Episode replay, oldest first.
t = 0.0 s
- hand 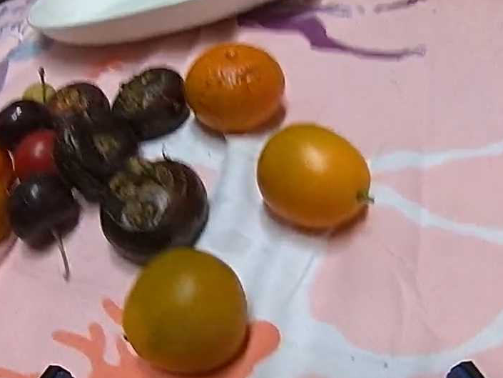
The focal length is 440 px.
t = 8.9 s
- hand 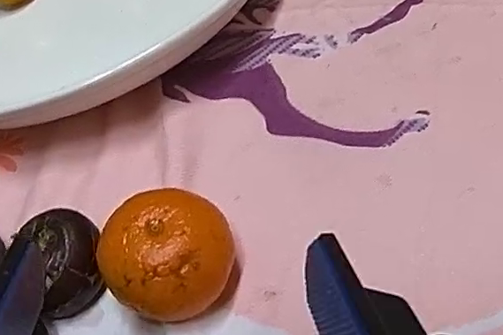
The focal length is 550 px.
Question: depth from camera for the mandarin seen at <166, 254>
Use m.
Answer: About 0.163 meters

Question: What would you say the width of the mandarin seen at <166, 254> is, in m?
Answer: About 0.045 meters

